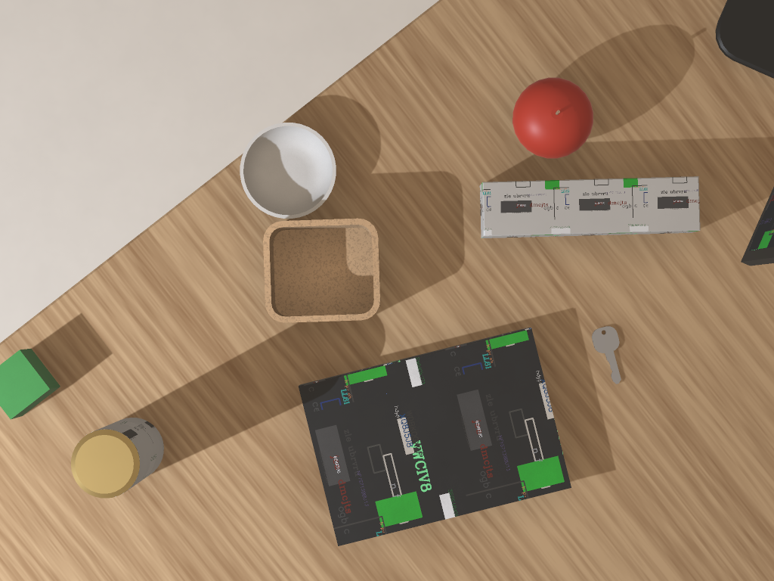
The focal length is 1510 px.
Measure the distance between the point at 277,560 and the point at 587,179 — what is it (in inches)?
16.38

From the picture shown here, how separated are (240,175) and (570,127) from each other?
27.7cm

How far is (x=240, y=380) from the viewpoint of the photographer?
129.3cm

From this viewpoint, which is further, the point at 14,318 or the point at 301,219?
the point at 14,318

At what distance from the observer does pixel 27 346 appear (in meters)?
1.293

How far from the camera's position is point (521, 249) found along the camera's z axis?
1294 mm

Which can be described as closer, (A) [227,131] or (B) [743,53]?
(B) [743,53]

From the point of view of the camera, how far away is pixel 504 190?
125.6cm

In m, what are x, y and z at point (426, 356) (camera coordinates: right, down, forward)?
(0.033, 0.056, 1.270)

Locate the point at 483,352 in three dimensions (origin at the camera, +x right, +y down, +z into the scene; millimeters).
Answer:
(81, 52, 1270)

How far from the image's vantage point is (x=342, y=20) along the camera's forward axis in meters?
2.119

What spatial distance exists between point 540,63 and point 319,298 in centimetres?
27.6

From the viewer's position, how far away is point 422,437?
1269 millimetres

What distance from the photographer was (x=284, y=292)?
4.235 ft

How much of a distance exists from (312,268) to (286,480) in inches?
7.20

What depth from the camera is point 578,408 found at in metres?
1.293

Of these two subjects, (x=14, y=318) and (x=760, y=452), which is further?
(x=14, y=318)
